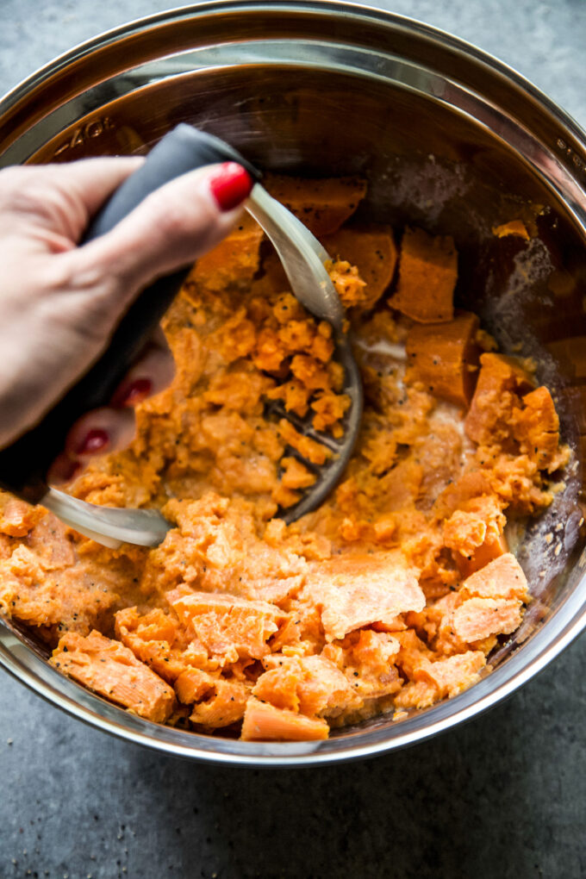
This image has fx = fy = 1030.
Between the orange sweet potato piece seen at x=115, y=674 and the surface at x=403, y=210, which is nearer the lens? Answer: orange sweet potato piece seen at x=115, y=674
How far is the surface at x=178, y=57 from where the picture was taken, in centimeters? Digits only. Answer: 43.2
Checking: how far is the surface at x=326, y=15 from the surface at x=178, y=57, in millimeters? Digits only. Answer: 63
